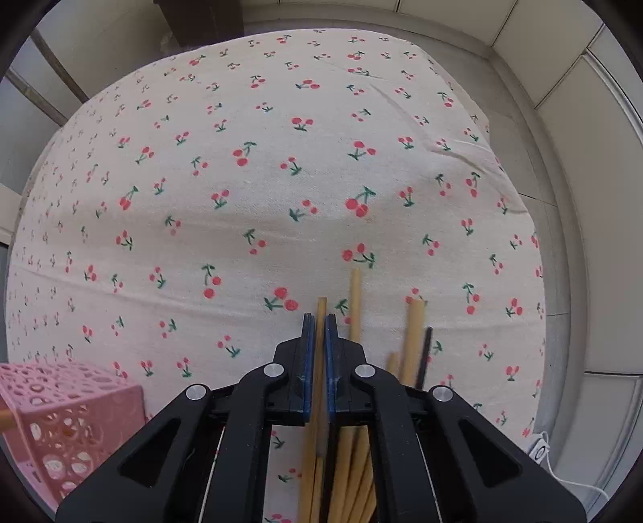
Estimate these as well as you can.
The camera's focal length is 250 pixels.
Query: What's the depth of pixel (x=387, y=323) in this frame?
Result: 124 mm
Query: Camera distance of pixel (x=114, y=285)?
Result: 123 mm
Query: Please give distance of pixel (x=521, y=290) from pixel (x=114, y=285).
Result: 280 mm
Query: Tell me the distance between the camera and pixel (x=257, y=199).
Result: 128 mm
